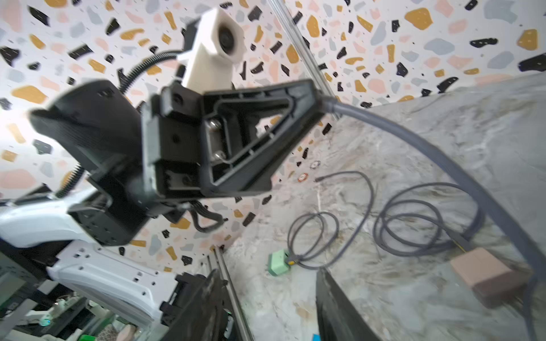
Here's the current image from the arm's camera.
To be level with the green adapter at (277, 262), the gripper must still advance 8.9 inches.
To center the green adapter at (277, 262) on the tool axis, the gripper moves 0.7 inches right and 10.6 inches down.
